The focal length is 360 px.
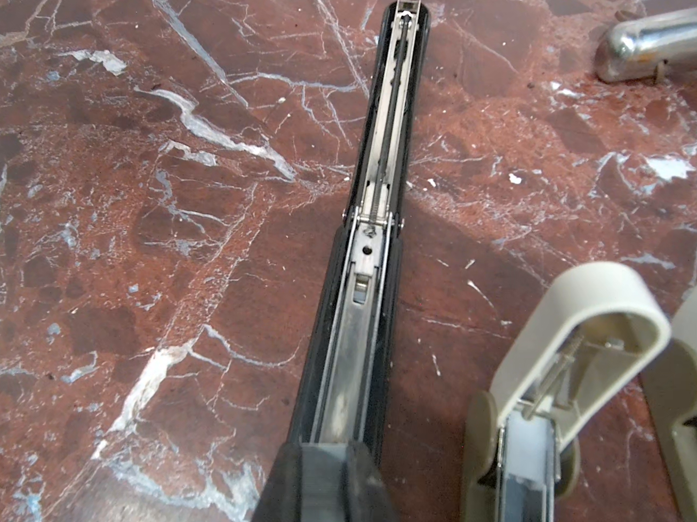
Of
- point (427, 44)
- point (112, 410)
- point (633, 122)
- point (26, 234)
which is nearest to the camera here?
point (112, 410)

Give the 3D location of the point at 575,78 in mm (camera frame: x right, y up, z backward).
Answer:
(133, 102, -224)

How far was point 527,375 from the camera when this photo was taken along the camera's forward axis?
0.108 meters

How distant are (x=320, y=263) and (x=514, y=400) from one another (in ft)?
0.307

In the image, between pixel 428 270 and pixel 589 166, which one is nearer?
pixel 428 270

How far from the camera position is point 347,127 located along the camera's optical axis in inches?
8.13

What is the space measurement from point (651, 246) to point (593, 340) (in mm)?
117

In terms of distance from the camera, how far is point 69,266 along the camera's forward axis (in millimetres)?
168

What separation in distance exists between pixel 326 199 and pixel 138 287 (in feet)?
0.327

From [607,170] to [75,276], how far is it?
0.273 m

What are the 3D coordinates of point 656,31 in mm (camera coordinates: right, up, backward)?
(161, 114, -202)

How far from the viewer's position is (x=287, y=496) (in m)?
0.073

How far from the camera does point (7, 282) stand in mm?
164

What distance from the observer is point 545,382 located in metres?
0.113

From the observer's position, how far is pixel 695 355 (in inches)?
5.26

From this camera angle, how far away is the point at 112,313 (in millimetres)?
159

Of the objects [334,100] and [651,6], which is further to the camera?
[651,6]

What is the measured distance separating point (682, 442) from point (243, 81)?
0.855ft

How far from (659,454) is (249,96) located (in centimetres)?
24.8

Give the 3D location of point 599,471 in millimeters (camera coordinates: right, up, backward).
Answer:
(90, -71, -141)

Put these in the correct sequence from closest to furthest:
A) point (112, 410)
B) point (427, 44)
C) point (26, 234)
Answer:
point (112, 410), point (26, 234), point (427, 44)

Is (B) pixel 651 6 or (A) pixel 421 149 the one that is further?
(B) pixel 651 6

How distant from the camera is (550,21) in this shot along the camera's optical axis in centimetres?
24.6
